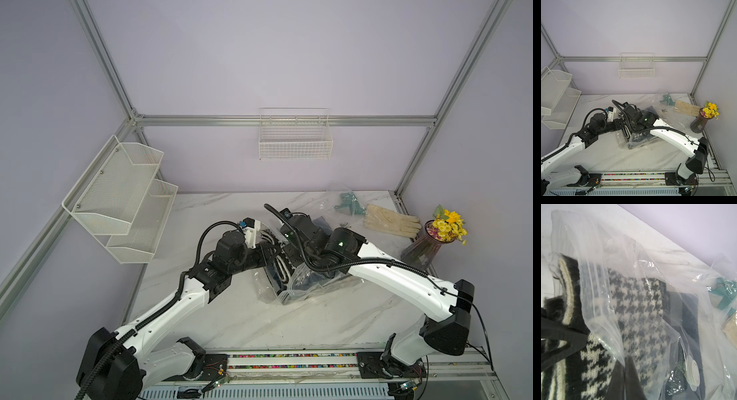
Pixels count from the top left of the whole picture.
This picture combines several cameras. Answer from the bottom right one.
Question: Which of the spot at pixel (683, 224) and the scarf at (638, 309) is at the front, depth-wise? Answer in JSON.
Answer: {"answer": "scarf at (638, 309)"}

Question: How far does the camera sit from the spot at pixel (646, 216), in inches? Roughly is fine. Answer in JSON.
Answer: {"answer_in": 19}

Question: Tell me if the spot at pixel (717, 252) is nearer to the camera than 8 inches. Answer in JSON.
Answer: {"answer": false}

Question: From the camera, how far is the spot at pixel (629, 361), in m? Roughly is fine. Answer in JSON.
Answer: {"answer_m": 0.09}

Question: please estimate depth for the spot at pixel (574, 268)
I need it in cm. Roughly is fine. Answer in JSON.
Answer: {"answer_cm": 12}

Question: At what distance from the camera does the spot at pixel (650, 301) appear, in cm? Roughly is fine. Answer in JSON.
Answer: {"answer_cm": 21}

